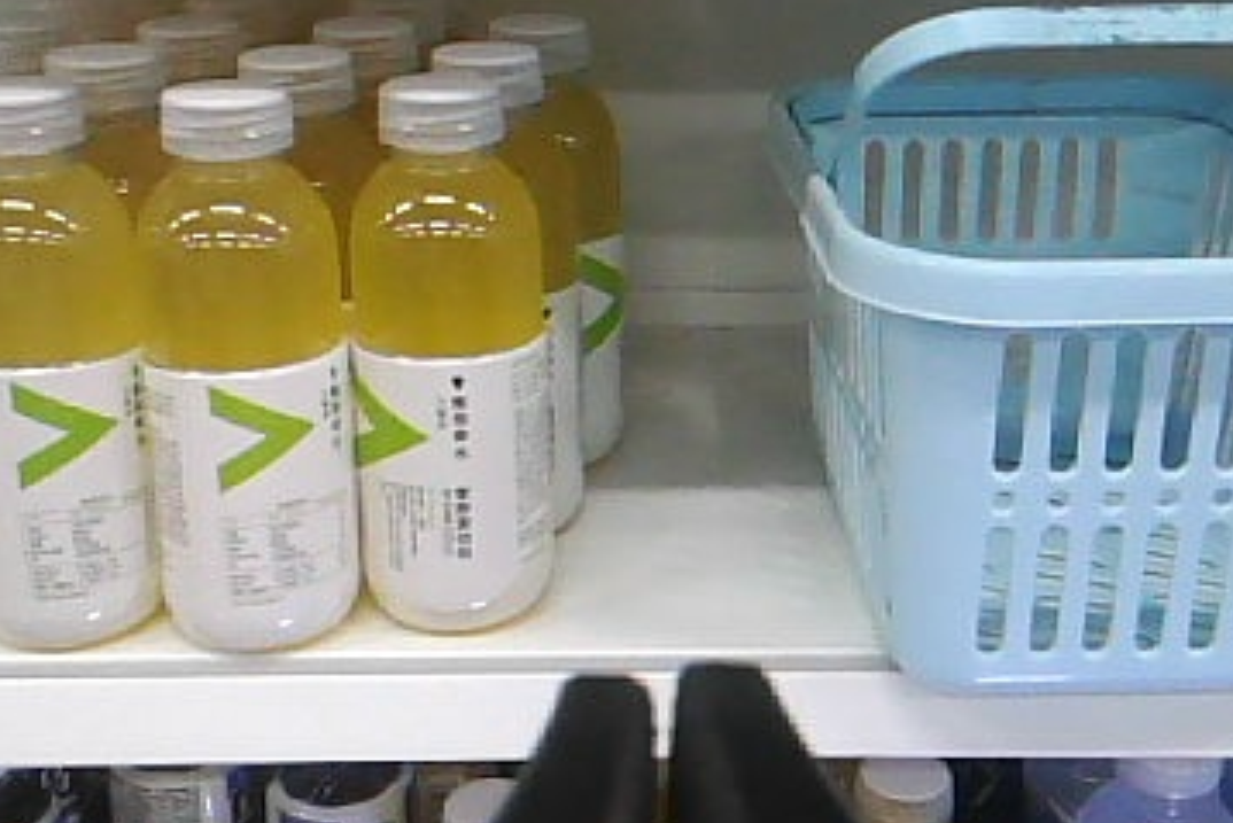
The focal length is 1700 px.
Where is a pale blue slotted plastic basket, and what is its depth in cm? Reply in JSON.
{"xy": [1131, 308], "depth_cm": 46.9}
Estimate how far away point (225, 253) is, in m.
0.523
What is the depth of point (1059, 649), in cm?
53.3
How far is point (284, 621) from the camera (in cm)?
56.2
